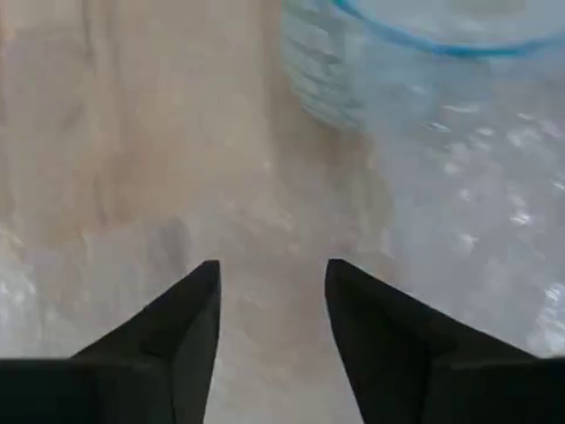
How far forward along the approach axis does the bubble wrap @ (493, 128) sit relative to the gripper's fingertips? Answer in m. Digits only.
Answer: 0.085
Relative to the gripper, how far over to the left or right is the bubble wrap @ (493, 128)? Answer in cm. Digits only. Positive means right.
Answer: 10.7
